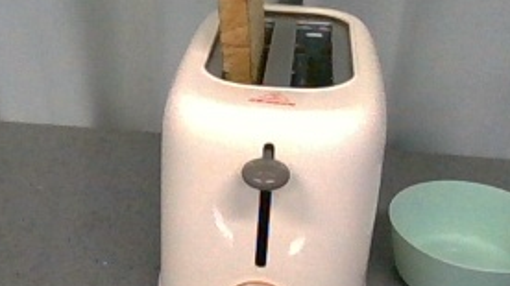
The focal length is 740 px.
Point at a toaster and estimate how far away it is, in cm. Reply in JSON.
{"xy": [270, 165], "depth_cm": 37.0}
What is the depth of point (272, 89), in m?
0.400
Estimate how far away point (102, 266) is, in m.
0.541
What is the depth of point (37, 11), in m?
0.688
